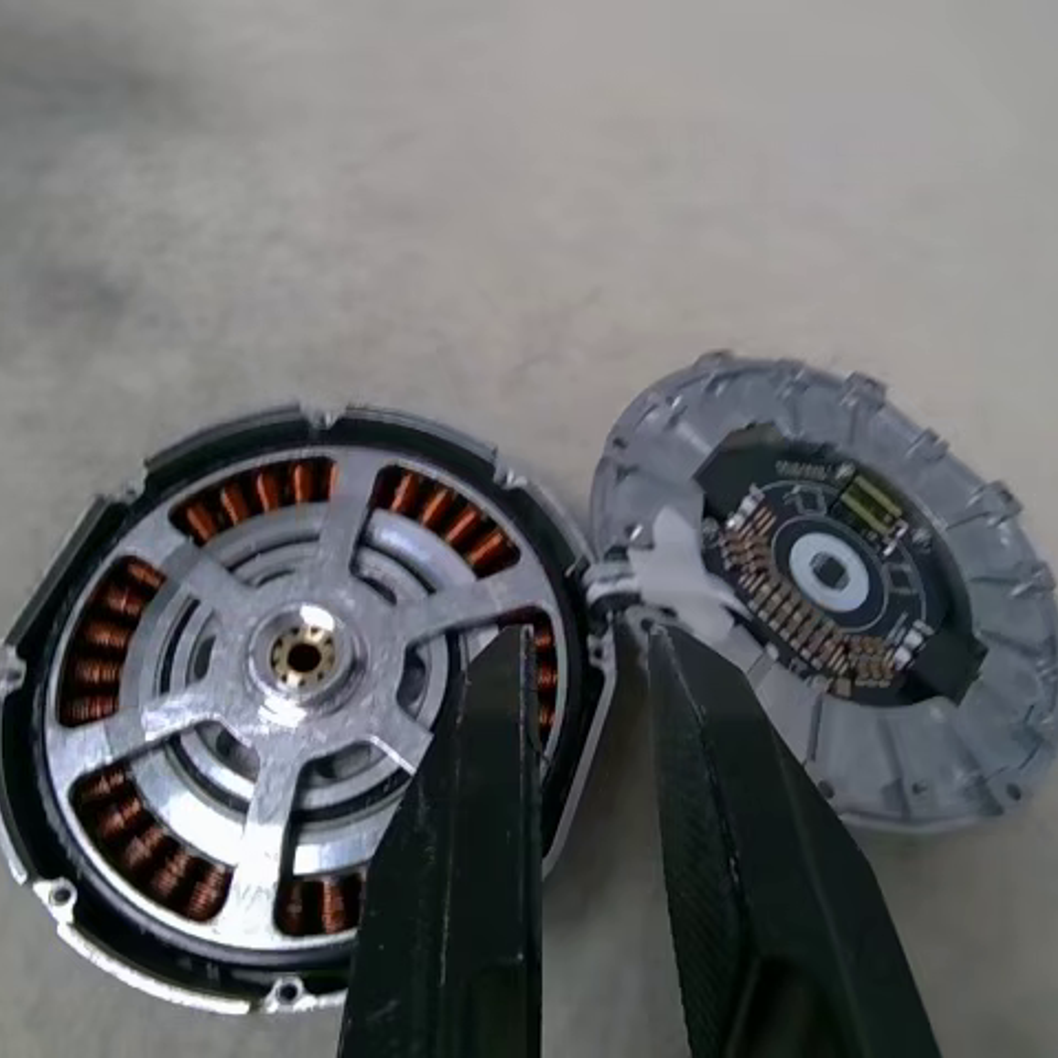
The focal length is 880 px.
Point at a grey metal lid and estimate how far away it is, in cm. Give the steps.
Pixel: (871, 583)
Edges: (670, 377), (1041, 778)
Size in the image = sqrt((1041 - 670)**2 + (778 - 377)**2) = 546 px
True size ~ 8.1 cm
Distance = focal length * true size / size in the image = 880 * 8.1 / 546 = 13.1 cm
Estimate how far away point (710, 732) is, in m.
0.08
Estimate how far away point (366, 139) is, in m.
0.22
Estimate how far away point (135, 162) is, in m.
0.21
